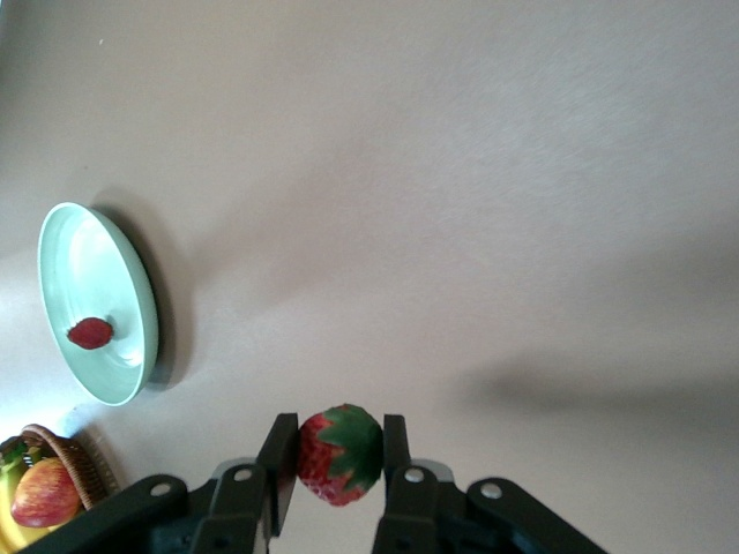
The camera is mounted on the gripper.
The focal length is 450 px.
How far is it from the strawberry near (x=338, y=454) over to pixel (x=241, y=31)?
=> 0.268 m
